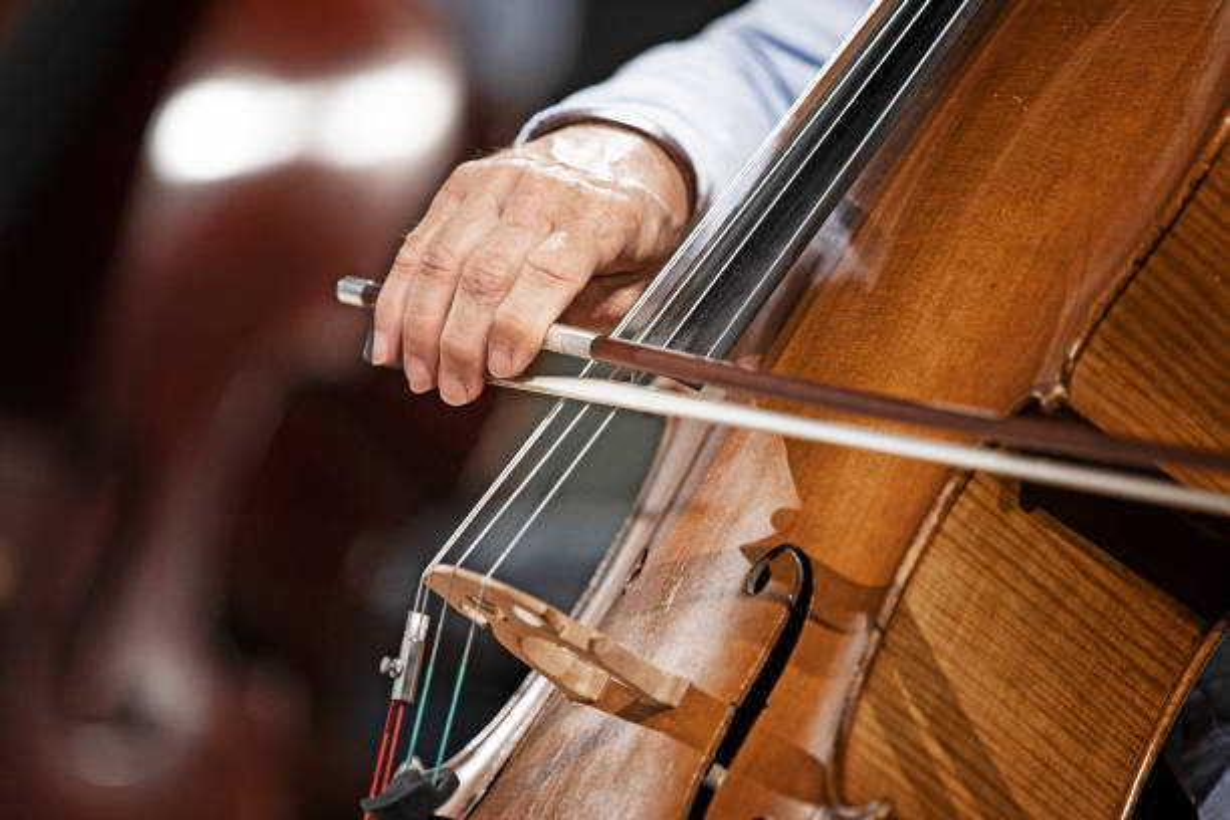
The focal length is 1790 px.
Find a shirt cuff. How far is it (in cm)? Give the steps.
Pixel: (624, 123)
Endpoints: (541, 111), (694, 163)
Size in pixels = sqrt((694 - 541)^2 + (163 - 111)^2) = 162 px
Physical size ≈ 8.5 cm
Depth = focal length * physical size / size in pixels = 1790 * 8.5 / 162 = 93.9 cm
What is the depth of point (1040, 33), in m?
0.79
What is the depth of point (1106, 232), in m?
0.69
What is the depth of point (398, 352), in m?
0.78
